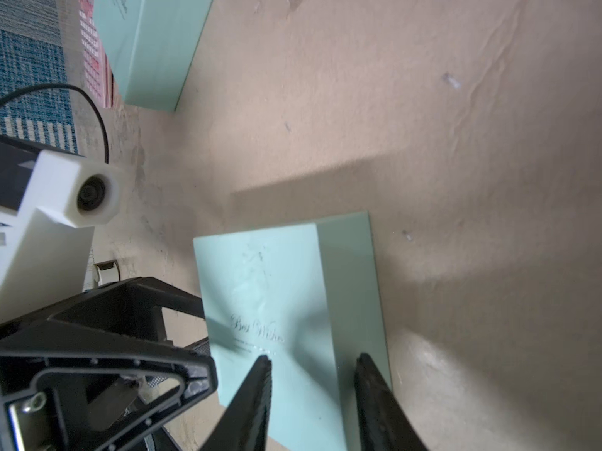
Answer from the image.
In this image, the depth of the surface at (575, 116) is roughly 6.9 centimetres.
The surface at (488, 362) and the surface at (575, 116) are 7.7 centimetres apart.
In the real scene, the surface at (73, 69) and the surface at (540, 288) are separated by 64.2 centimetres, point to point.
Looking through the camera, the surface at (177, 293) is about 17.4 centimetres away.
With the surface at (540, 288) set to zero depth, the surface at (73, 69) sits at 37.2 centimetres.
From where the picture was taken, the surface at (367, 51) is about 10.7 centimetres away.
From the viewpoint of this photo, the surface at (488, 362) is 8.9 centimetres away.
